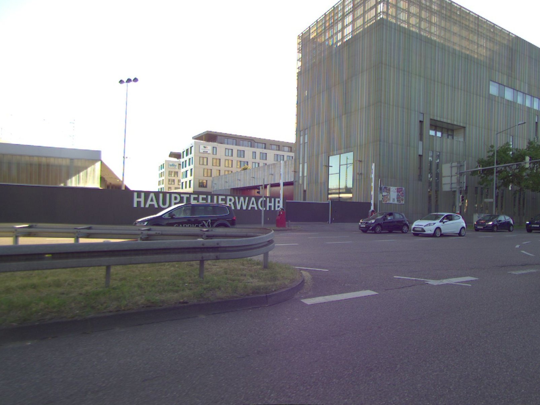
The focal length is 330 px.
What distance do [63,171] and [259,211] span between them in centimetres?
1444

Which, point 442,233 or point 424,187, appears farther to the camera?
point 424,187

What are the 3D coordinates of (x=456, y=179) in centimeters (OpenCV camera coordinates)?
(1748, -208, 3023)

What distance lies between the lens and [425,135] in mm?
39081

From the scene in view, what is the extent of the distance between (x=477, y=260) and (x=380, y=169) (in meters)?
28.0

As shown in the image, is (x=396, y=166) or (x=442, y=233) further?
(x=396, y=166)

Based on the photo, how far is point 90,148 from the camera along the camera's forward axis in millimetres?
23268

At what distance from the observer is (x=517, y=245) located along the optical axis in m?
12.9

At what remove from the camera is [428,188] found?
39.7m

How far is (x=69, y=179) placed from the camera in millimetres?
23073

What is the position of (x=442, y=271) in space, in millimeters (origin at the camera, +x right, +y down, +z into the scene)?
(3870, 1483, 7226)

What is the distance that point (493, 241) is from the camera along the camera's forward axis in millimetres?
14528

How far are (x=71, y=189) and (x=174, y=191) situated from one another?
663 centimetres

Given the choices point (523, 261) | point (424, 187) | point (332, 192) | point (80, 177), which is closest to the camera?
point (523, 261)

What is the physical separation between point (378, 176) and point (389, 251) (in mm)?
21240

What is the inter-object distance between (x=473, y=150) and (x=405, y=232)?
104 ft

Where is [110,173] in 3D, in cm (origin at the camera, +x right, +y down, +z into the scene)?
(-1765, -310, 3798)

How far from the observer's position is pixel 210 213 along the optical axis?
15.9 metres

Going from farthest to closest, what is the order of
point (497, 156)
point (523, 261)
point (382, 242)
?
point (497, 156) > point (382, 242) > point (523, 261)

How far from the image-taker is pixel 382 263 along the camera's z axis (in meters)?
8.23

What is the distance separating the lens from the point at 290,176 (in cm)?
5220

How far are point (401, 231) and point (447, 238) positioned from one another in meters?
5.06

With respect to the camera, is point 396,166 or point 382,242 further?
point 396,166
